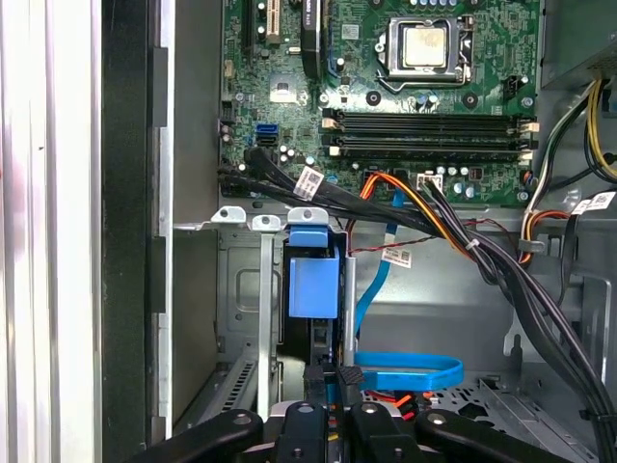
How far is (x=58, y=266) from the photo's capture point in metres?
0.34

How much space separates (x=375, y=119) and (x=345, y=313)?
0.569ft

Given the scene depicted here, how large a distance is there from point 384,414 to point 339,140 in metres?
0.22

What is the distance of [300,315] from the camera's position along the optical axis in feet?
0.55

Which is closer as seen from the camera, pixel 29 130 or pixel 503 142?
pixel 503 142

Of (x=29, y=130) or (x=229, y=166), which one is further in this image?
(x=29, y=130)

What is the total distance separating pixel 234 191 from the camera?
30.5 centimetres

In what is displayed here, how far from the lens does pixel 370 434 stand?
97mm

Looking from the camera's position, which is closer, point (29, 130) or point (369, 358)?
point (369, 358)

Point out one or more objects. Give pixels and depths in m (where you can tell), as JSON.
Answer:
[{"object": "disk", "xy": [313, 284], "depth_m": 0.166}, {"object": "flat blue cable", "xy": [405, 368]}]

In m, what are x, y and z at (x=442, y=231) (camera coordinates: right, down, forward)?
(0.088, -0.003, 0.249)

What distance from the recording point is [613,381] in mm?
229

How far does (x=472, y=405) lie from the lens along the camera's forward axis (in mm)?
284

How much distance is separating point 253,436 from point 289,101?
25.8 cm

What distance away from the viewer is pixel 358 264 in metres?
0.32

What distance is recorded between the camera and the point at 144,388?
6.07 inches

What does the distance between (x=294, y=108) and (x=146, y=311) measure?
0.20 metres

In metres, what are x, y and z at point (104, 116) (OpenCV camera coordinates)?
(-0.080, -0.048, 0.149)
